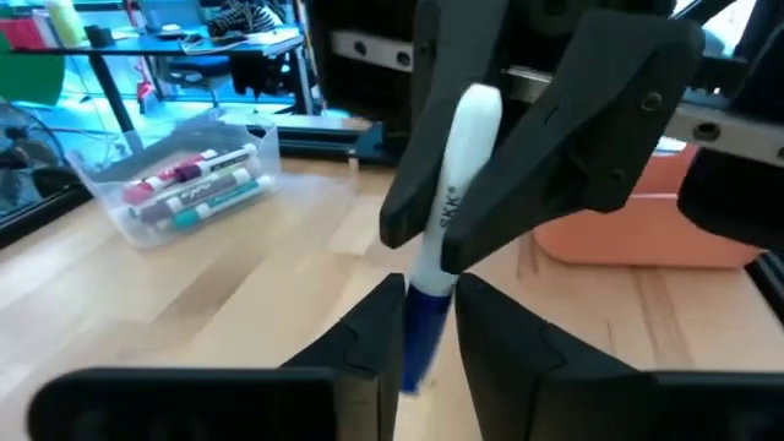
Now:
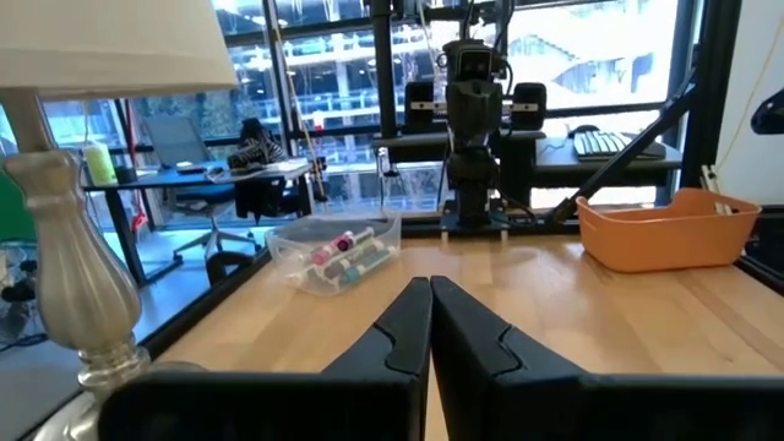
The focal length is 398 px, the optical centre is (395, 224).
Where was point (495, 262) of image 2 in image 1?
hidden
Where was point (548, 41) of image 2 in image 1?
out of view
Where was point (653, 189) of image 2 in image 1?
hidden
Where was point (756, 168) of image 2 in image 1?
out of view
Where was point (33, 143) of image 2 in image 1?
out of view
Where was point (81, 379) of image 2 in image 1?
out of view
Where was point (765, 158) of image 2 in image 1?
out of view
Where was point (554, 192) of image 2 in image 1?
hidden
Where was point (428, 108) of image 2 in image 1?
out of view
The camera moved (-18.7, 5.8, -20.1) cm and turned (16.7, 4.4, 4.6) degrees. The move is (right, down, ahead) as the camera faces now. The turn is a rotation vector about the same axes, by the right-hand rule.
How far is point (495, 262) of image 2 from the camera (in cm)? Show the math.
Same point in image 1: hidden, so can't triangulate
Estimated depth: about 62.4 cm
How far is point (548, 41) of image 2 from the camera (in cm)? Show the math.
Same point in image 1: out of view, so can't triangulate
Estimated depth: about 295.9 cm
